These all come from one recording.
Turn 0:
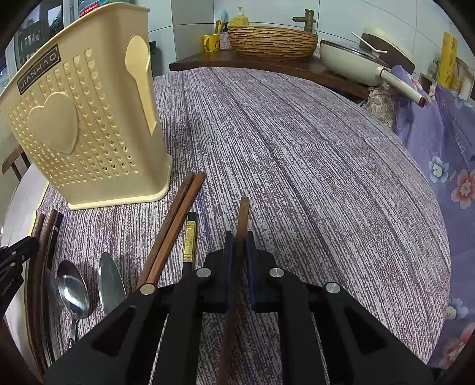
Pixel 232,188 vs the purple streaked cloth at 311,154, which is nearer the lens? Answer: Pixel 232,188.
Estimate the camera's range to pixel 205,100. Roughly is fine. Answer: ~11 inches.
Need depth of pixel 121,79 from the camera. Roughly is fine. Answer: ~3 inches.
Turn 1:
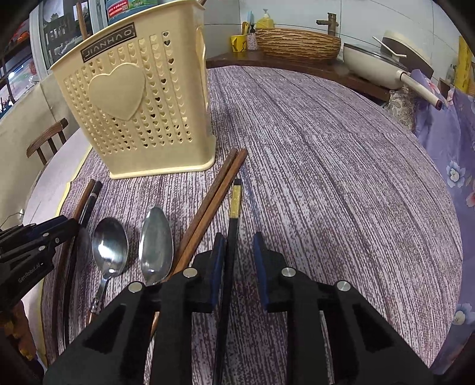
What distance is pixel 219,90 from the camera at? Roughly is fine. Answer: ~13 inches.
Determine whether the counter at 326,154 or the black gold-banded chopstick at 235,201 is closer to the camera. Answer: The black gold-banded chopstick.
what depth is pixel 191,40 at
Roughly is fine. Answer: ~3 inches.
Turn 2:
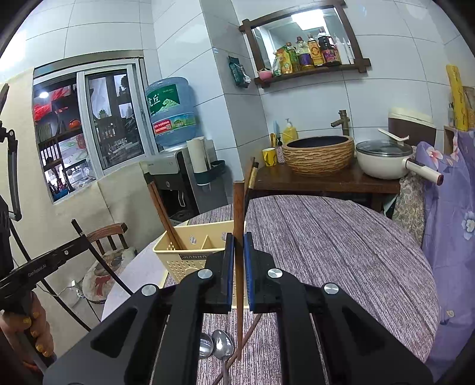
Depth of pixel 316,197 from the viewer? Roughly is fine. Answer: ~24 inches.
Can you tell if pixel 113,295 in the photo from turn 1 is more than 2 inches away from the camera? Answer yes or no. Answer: Yes.
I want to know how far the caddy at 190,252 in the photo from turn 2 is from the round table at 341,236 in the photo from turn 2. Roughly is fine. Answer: ~14 inches.
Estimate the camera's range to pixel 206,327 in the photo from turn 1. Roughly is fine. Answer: ~4 inches.
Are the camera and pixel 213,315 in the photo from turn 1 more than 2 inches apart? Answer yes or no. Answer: Yes.
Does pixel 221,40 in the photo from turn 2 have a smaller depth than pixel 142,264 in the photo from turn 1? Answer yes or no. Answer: No.
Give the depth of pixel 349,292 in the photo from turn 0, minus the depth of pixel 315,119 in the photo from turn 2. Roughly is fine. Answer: -36 inches.
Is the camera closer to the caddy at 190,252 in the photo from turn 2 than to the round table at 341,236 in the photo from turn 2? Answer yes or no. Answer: Yes.
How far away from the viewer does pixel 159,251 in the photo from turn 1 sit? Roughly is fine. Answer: ~4 inches.
